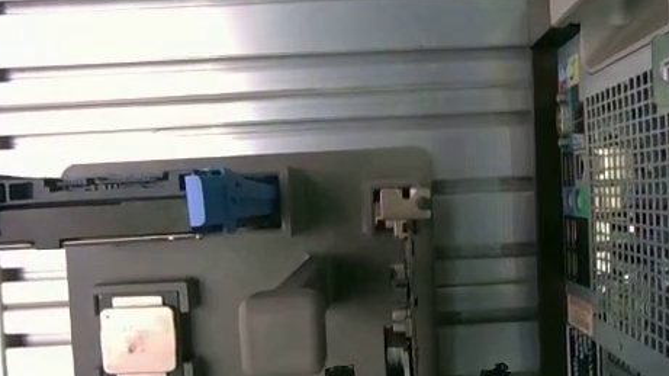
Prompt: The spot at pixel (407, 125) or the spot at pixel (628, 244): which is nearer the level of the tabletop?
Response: The spot at pixel (407, 125) is lower.

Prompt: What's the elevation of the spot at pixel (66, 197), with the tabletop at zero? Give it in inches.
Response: It's 6.2 in up.

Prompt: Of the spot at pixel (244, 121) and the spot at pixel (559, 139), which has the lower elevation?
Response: It's the spot at pixel (244, 121).

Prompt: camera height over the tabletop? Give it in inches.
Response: The camera is at 13.7 in.

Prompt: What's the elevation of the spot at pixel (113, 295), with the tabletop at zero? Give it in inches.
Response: Its height is 0.9 in.

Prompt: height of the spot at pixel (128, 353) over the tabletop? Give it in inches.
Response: It's 1.0 in up.

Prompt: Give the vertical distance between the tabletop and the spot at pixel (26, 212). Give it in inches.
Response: It's 6.3 in up.

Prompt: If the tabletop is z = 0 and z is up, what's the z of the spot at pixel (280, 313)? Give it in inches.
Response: Its height is 5.8 in.

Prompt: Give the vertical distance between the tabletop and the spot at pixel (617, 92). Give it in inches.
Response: It's 3.8 in up.

